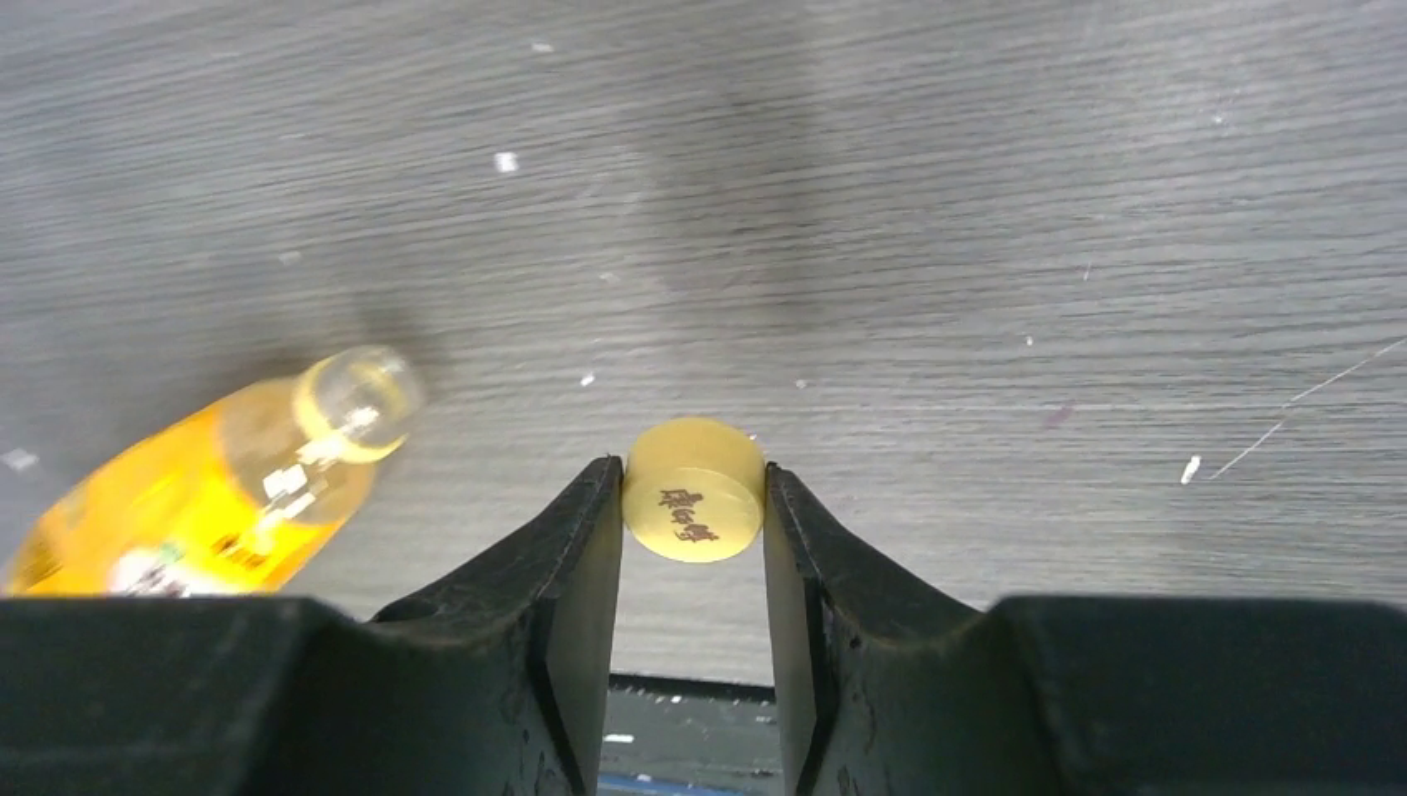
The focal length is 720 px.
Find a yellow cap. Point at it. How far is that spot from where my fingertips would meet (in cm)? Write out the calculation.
Where the fingertips would meet: at (692, 481), depth: about 14.9 cm
Yellow cap: at (696, 468), depth: about 13.2 cm
Ahead = object depth - fingertip depth = 13.2 - 14.9 = -1.7 cm
Right of the fingertips: about 0.1 cm
Down from the fingertips: about -0.4 cm
Distance = sqrt(ahead^2 + right^2 + down^2) = sqrt((-1.7)^2 + 0.1^2 + (-0.4)^2) = 1.7 cm
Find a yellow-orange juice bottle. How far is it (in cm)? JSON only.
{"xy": [208, 513], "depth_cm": 19.8}
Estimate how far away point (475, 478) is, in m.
0.238
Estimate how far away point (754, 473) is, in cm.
13.7
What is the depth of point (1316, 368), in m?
0.158
